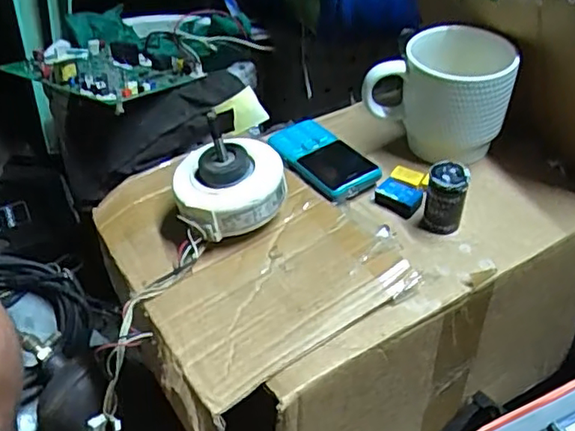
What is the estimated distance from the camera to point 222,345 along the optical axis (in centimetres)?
40.9

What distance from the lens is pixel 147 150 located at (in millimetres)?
680

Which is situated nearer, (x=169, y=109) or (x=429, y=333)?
(x=429, y=333)

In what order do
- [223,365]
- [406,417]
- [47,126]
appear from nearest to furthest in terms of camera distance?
[223,365]
[406,417]
[47,126]

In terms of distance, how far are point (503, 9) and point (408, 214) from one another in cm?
18.6

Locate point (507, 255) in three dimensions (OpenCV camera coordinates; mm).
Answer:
(168, 31, 455)

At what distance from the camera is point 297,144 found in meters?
0.560

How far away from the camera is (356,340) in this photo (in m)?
0.399

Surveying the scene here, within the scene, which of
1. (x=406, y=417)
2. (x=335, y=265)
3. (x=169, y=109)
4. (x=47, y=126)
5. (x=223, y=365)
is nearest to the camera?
(x=223, y=365)

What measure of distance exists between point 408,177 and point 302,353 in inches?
7.80

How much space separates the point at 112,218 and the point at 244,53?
280 mm

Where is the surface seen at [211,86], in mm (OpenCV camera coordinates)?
(-88, -149, 689)

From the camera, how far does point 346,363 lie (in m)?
0.389

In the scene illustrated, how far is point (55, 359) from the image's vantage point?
629mm

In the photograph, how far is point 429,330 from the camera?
0.429 metres

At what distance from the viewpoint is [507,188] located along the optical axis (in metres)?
0.517

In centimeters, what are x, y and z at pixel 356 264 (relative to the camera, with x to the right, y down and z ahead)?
(5.1, 3.6, 43.8)

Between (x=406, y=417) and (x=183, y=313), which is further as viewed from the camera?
(x=406, y=417)

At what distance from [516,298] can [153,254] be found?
0.971ft

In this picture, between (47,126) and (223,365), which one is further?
(47,126)

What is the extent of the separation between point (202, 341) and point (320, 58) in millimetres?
442

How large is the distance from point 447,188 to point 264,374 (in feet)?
0.634

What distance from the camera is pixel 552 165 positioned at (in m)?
0.557
